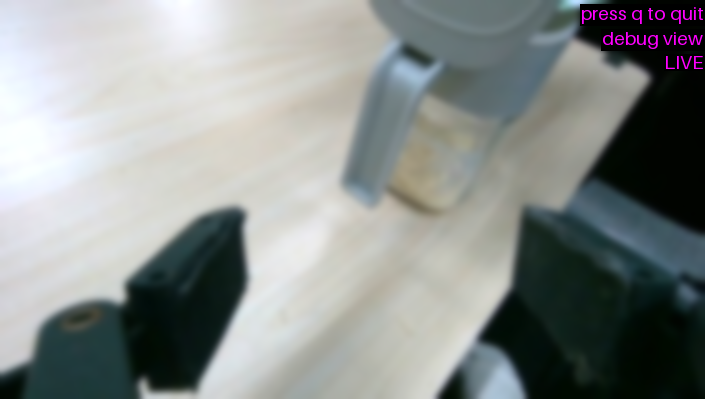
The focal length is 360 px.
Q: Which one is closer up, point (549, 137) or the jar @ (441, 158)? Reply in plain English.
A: The jar @ (441, 158) is closer.
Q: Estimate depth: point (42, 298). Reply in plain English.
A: It's about 5.5 inches away.
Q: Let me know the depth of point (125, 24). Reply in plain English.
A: Its depth is about 11.3 inches.
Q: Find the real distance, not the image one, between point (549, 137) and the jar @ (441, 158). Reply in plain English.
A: They're about 6.4 inches apart.
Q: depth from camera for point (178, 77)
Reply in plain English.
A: 9.9 inches.
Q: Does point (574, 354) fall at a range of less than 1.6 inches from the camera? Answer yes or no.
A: no
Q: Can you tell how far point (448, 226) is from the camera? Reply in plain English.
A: Looks like 8.1 inches.
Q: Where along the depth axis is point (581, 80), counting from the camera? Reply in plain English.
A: It's about 14.9 inches away.
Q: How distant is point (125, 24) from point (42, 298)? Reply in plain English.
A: Somewhere around 9.4 inches.
